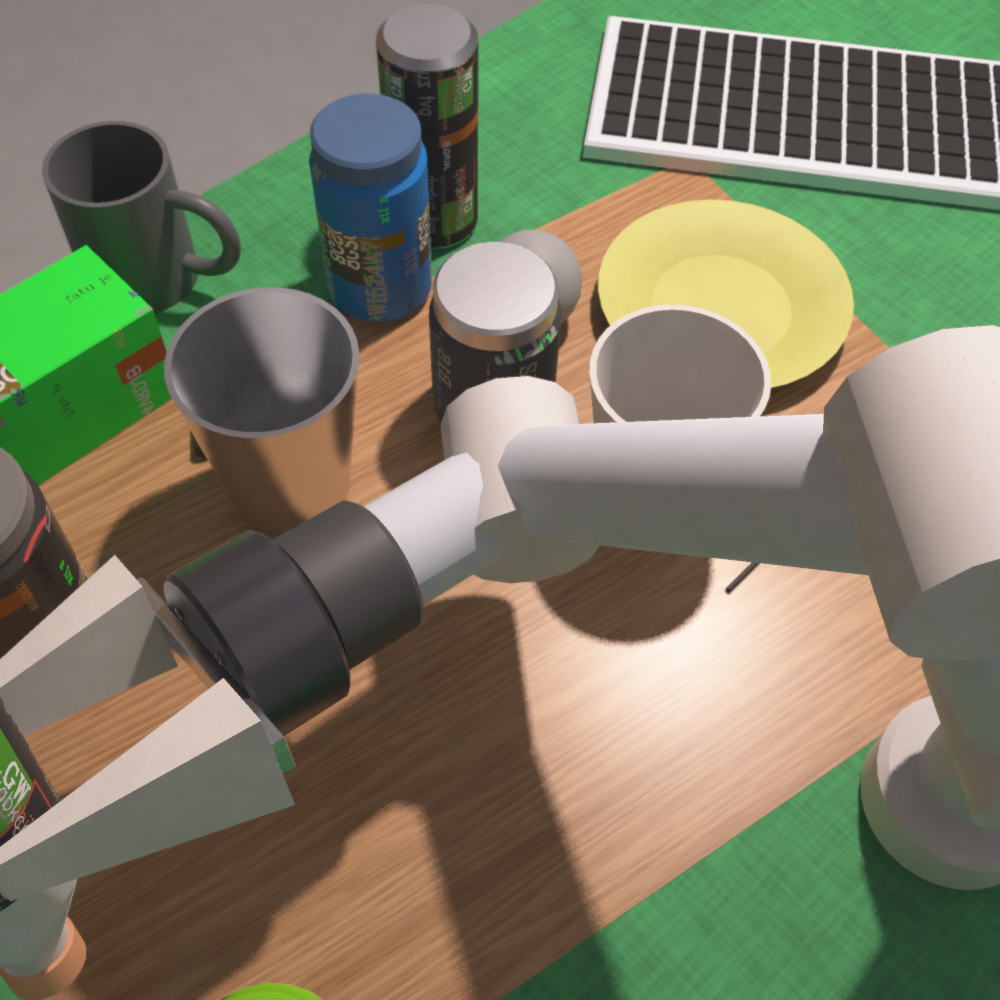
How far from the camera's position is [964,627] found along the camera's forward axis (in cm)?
31.1

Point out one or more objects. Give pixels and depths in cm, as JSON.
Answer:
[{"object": "cup", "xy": [265, 387], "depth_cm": 62.0}]

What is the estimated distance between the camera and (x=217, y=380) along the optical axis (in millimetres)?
596

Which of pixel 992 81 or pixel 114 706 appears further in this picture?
pixel 992 81

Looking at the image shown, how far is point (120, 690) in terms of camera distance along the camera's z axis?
484 millimetres

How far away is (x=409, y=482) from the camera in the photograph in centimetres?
50.0

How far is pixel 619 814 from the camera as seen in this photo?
0.548 metres

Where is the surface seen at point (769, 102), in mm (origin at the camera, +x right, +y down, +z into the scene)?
(172, -254, 784)

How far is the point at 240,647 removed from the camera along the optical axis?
0.429 metres

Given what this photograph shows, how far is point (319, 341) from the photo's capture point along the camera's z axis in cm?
59.0

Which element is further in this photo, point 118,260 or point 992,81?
point 992,81

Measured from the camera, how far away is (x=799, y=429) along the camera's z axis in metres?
0.357

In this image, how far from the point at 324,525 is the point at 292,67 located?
187.3 centimetres

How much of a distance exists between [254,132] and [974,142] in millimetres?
1526

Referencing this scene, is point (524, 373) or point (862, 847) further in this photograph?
point (524, 373)

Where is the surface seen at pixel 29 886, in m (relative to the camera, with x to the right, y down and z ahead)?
(-0.153, 0.126, 0.399)

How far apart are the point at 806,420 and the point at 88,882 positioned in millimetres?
367

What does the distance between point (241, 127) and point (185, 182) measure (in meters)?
0.153
